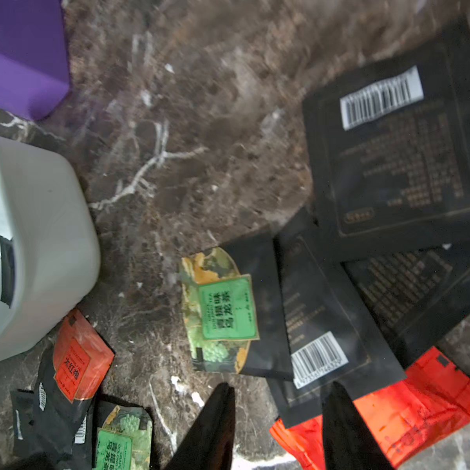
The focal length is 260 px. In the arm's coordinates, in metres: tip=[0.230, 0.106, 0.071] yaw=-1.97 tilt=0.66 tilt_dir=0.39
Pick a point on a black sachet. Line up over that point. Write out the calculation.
Black sachet: pixel (322, 367)
Where the gripper would land: (323, 341)
Gap right in the image ≈ 0.001 m
Gap up in the image ≈ -0.013 m
Image right, in the arm's axes = (cos(yaw), sin(yaw)) = (cos(-1.97), sin(-1.97)) = (-0.389, -0.921)
Image up, in the arm's axes = (-sin(yaw), cos(yaw)) = (0.921, -0.389)
Move = gap right × image right + gap up × image up = 0.001 × (-0.389, -0.921) + (-0.013) × (0.921, -0.389) = (-0.012, 0.004) m
New position = tip + move = (0.230, 0.106) + (-0.012, 0.004) = (0.218, 0.110) m
Length of the move = √((-0.012)² + 0.004²) = 0.013 m
Lined up to begin with (within 0.02 m)? 0.013 < 0.02, so yes
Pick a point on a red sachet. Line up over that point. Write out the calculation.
Red sachet: pixel (420, 410)
Where the gripper would land: (323, 341)
Gap right in the image ≈ 0.047 m
Gap up in the image ≈ -0.020 m
Image right, in the arm's axes = (cos(yaw), sin(yaw)) = (cos(-1.97), sin(-1.97)) = (-0.389, -0.921)
Image up, in the arm's axes = (-sin(yaw), cos(yaw)) = (0.921, -0.389)
Move = gap right × image right + gap up × image up = 0.047 × (-0.389, -0.921) + (-0.020) × (0.921, -0.389) = (-0.037, -0.036) m
New position = tip + move = (0.230, 0.106) + (-0.037, -0.036) = (0.193, 0.070) m
Length of the move = √((-0.037)² + (-0.036)²) = 0.052 m
Lined up to begin with (within 0.02 m)? 0.052 ≥ 0.02, so no
